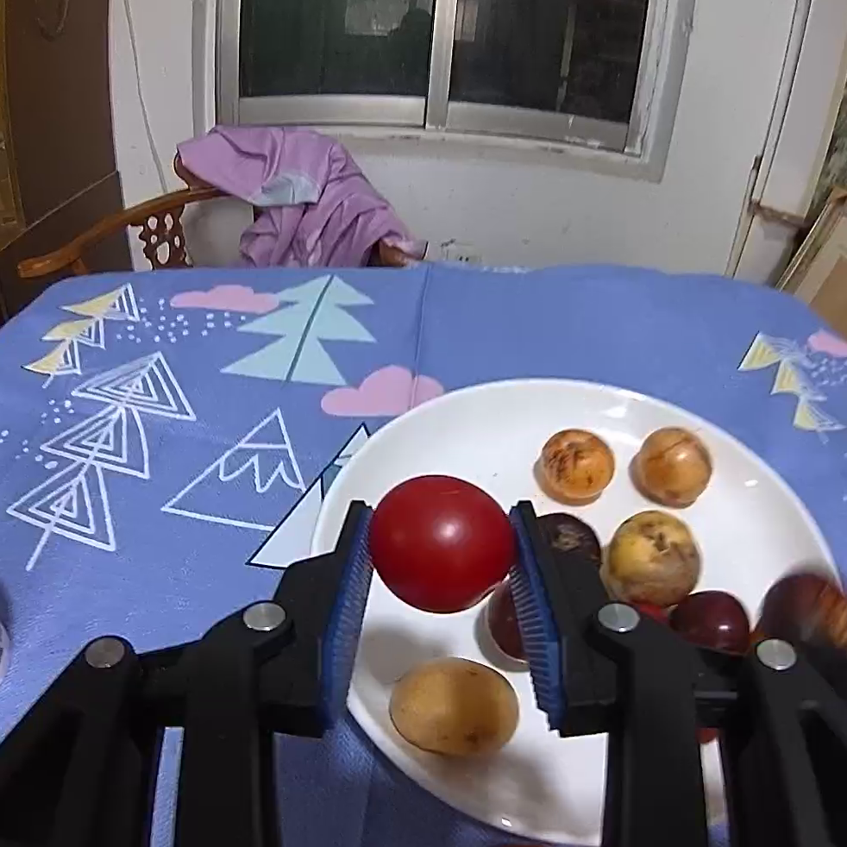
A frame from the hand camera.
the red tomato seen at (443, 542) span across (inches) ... 1.2
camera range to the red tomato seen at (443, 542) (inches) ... 4.0
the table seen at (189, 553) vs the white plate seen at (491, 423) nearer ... table
